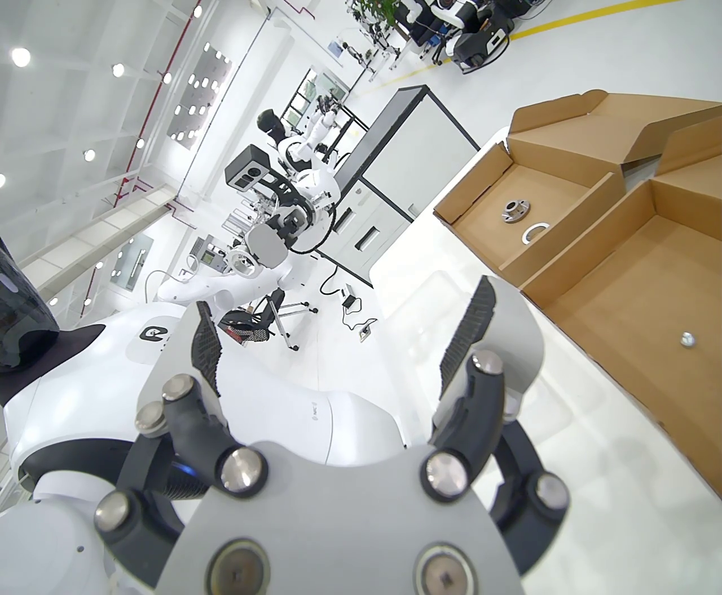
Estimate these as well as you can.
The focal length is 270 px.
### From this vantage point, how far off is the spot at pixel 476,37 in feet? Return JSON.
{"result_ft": 7.8}

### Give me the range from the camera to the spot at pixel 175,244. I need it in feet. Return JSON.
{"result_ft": 19.3}

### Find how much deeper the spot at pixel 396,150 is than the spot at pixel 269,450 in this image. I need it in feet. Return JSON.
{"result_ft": 2.9}

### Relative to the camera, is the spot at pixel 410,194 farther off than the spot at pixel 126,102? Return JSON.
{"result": false}

